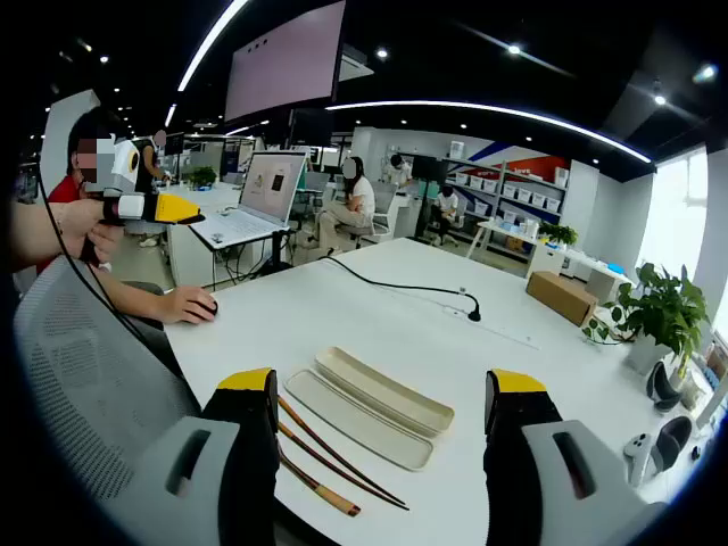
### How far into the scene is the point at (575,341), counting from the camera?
The camera is 52.6cm from the point at (575,341).

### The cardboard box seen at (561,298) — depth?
Its depth is about 69.0cm.

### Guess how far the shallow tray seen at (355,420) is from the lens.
Roughly 28.9cm from the viewpoint.

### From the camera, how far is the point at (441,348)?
I'd estimate 47.4cm.

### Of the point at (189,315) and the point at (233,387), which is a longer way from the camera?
The point at (189,315) is more distant.

